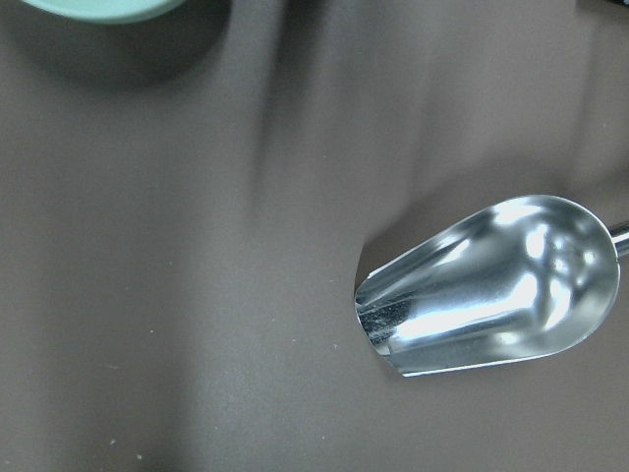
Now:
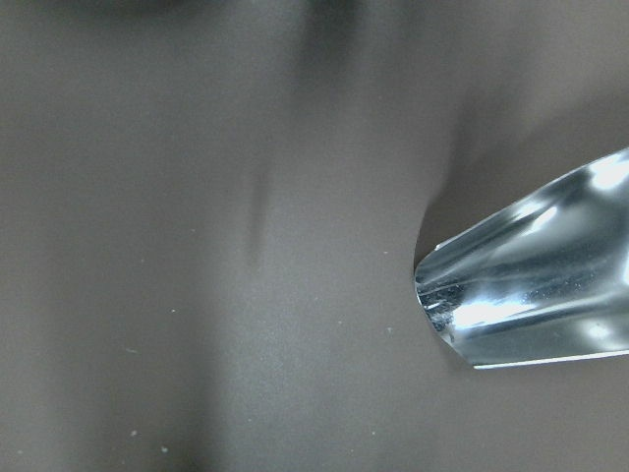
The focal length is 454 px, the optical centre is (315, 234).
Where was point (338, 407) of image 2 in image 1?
[293, 415]
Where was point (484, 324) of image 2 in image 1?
[411, 338]
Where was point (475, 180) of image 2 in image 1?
[401, 221]
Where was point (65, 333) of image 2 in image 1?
[54, 353]
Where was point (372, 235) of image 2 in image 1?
[320, 266]
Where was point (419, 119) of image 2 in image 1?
[355, 173]
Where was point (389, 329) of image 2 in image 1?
[335, 346]
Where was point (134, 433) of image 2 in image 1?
[112, 442]
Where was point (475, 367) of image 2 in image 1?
[404, 375]
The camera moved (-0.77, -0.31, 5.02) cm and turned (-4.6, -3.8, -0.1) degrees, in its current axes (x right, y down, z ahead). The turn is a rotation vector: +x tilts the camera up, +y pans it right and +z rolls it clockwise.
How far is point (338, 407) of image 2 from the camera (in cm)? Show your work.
In image 1: (293, 415)
Lens distortion: small
Without the rotation = (293, 415) rotated by (4.6, 3.8, 0.1) degrees = (323, 374)
Parallax in y = 374 - 407 = -33 px
Pixels from centre = 374 - 234 = 140 px
Depth = (focal length * move down - pixels from centre * move ahead) / parallax = (454 * (-0.31) - 140 * 5.02) / (-33) = (-140.74 - 702.8) / (-33) = -843.54 / (-33) = 25.6 cm
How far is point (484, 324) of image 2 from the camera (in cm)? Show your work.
In image 1: (411, 338)
Lens distortion: small
Without the rotation = (411, 338) rotated by (4.6, 3.8, 0.1) degrees = (441, 302)
Parallax in x = 441 - 484 = -43 px
Pixels from centre = 441 - 315 = 126 px
Depth = (focal length * move right - pixels from centre * move ahead) / parallax = (454 * (-0.77) - 126 * 5.02) / (-43) = (-349.58 - 632.52) / (-43) = -982.1 / (-43) = 22.8 cm
